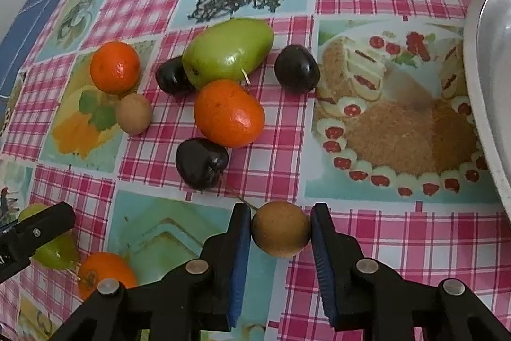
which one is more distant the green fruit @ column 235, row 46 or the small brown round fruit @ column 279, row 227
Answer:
As for the green fruit @ column 235, row 46 and the small brown round fruit @ column 279, row 227, the farther away is the green fruit.
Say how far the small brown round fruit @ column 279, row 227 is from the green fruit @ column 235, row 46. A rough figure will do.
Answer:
Going straight from the small brown round fruit @ column 279, row 227 to the green fruit @ column 235, row 46 covers 10 centimeters.
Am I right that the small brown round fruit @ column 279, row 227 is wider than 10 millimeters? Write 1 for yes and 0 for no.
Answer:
1
